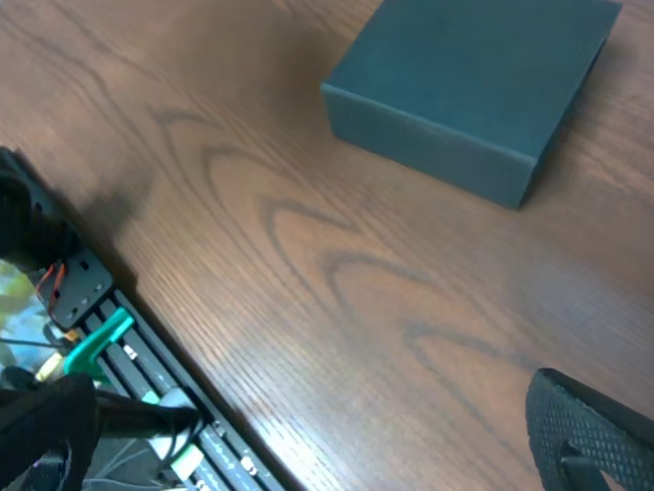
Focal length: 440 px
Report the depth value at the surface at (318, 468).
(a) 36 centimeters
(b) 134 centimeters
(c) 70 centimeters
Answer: a
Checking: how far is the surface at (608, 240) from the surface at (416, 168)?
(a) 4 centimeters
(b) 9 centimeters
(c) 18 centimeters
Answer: c
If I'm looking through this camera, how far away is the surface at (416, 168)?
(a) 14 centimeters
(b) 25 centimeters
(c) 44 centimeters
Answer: c
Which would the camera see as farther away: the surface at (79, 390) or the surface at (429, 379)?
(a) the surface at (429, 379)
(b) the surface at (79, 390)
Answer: a
